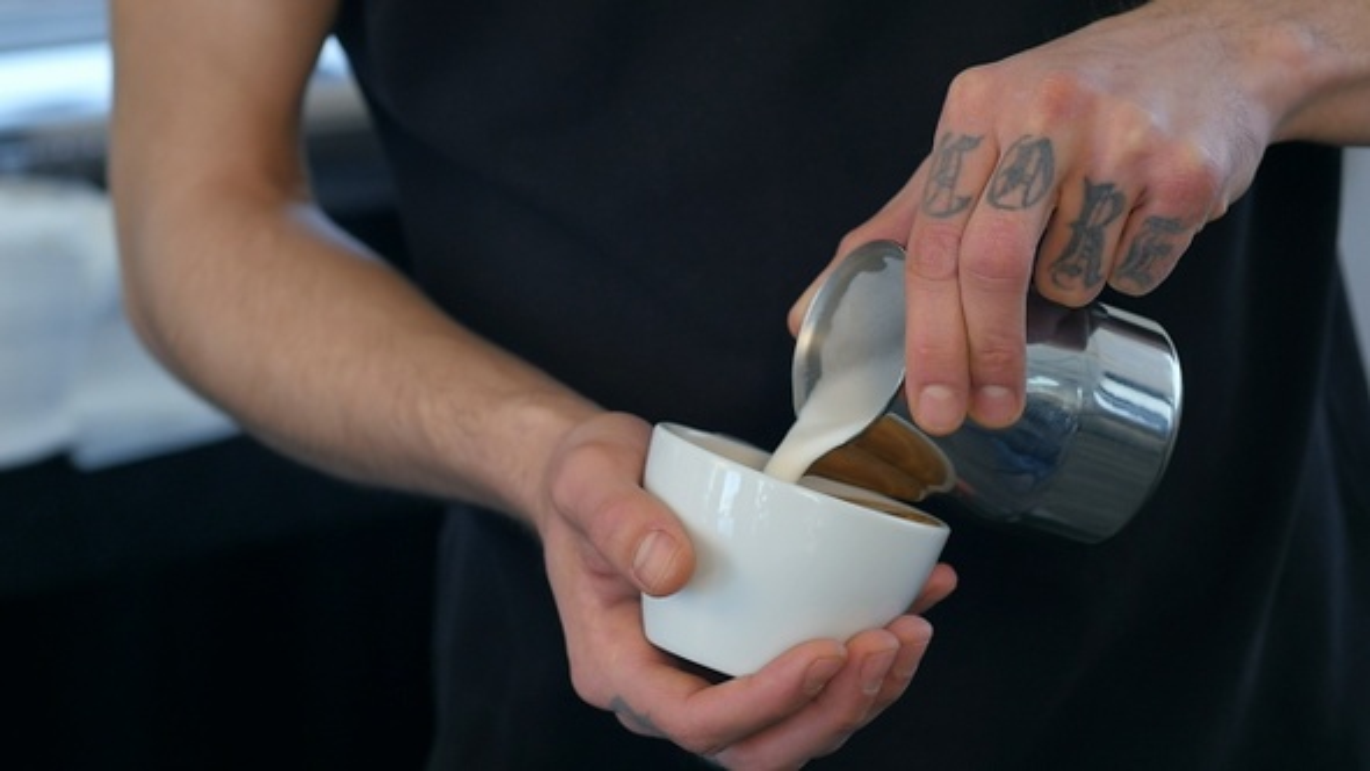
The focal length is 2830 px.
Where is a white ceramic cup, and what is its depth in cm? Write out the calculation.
Position in the image: (776, 556)
Edges: (646, 486), (925, 581)
Size in the image = sqrt((925 - 646)^2 + (581 - 486)^2) = 295 px
True size: about 8.4 cm
Depth = focal length * true size / size in the image = 2830 * 8.4 / 295 = 80.6 cm
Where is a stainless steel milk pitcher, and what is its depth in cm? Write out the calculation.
Position in the image: (1055, 433)
Edges: (795, 372), (1171, 447)
Size in the image = sqrt((1171 - 795)^2 + (447 - 372)^2) = 383 px
True size: about 11.8 cm
Depth = focal length * true size / size in the image = 2830 * 11.8 / 383 = 87.2 cm
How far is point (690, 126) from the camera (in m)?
0.976
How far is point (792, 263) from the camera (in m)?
0.969
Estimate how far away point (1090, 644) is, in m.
0.981
